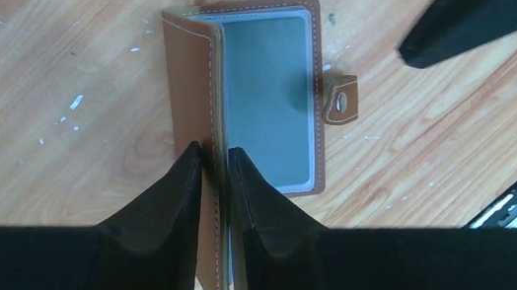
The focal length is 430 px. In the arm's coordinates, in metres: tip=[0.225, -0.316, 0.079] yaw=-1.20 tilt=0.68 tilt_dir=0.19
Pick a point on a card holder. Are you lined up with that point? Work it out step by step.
Card holder: at (256, 102)
Spot straight below the gripper: (199, 106)
Offset right in the image ≈ 0.028 m
Offset up in the image ≈ 0.003 m
Image right, in the arm's axes = (cos(yaw), sin(yaw)) = (cos(-1.20), sin(-1.20)) = (0.362, -0.932)
Image up, in the arm's axes = (-sin(yaw), cos(yaw)) = (0.932, 0.362)
Move = offset right × image right + offset up × image up = 0.028 × (0.362, -0.932) + 0.003 × (0.932, 0.362) = (0.013, -0.025) m
New position = tip + move = (0.225, -0.316) + (0.013, -0.025) = (0.238, -0.341) m
Length of the move = √(0.013² + (-0.025)²) = 0.028 m
Lined up (within 0.02 m)? 0.028 ≥ 0.02, so no
